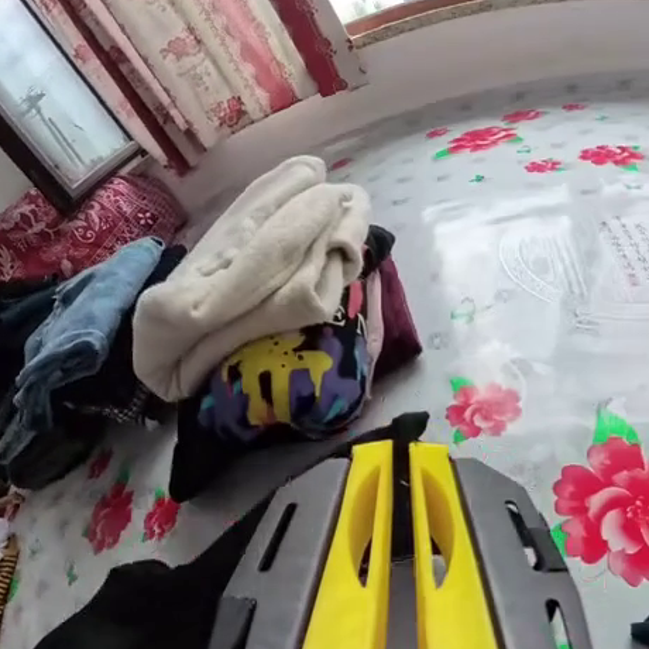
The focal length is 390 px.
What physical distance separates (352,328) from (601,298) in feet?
1.22

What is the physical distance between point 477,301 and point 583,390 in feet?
0.79

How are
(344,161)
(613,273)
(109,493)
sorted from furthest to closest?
(344,161), (109,493), (613,273)

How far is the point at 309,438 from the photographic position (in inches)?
21.58

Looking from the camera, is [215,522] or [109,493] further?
[109,493]

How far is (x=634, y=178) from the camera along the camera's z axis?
708 mm

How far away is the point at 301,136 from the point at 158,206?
81.1cm

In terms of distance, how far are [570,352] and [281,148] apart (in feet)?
5.36

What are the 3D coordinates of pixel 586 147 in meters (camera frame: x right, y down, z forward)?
(0.650, -0.522, 0.891)

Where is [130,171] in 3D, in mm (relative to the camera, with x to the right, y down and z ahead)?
(-1017, -857, 1989)

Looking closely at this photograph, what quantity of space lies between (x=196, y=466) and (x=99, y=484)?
0.46 metres

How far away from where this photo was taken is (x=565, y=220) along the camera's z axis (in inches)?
26.80

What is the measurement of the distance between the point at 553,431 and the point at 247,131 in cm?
173.2

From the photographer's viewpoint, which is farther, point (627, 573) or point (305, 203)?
point (305, 203)

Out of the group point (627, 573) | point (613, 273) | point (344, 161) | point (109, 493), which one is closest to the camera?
point (627, 573)

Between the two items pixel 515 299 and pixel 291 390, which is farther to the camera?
pixel 515 299

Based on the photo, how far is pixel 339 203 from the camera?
0.53 metres

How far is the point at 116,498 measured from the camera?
71.5cm

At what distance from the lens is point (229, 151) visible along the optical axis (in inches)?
70.04

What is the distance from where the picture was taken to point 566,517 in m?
0.31

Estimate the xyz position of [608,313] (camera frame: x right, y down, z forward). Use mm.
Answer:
(390, -40, 473)

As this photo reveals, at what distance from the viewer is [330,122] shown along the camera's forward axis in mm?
1649

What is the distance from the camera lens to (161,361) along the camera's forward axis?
510 millimetres
